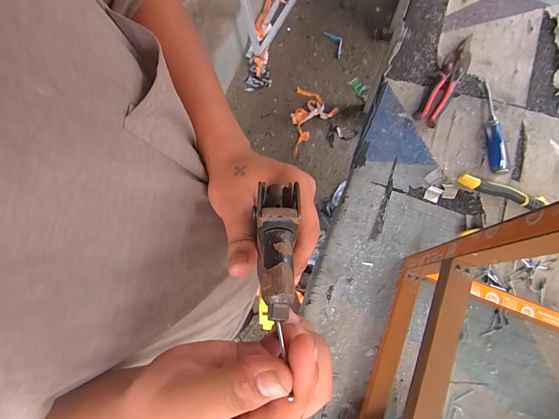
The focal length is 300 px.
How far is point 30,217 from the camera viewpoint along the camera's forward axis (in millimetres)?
147

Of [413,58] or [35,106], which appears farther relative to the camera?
[413,58]

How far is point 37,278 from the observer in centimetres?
15.3

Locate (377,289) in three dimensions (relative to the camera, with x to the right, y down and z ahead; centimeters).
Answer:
(16.2, 13.2, 49.2)

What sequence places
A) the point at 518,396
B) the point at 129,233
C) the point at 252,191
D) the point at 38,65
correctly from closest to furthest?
the point at 38,65 → the point at 129,233 → the point at 252,191 → the point at 518,396

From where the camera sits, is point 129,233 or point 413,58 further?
point 413,58

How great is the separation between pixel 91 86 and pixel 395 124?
0.535 m

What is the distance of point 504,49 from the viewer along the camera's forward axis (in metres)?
0.621

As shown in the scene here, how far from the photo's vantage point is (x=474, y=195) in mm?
530

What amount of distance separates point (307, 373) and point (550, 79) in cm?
77.3

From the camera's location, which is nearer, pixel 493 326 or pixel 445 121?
pixel 493 326

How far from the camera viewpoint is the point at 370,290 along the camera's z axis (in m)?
0.491

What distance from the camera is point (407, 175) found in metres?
0.542

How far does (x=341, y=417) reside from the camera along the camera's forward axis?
1.453 ft

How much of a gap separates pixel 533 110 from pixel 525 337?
0.420 m

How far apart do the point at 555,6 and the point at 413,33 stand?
316mm

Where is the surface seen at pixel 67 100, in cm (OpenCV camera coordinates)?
(-10.9, -5.6, 15.4)

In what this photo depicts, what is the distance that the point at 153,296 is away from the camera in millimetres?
218

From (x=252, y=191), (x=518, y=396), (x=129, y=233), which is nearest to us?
(x=129, y=233)

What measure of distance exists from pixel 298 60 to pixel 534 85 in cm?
121.5

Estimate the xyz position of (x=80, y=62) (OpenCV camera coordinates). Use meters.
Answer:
(-0.105, -0.078, 0.158)

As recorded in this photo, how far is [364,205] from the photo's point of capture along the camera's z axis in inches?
20.84

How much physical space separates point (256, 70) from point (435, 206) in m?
1.290
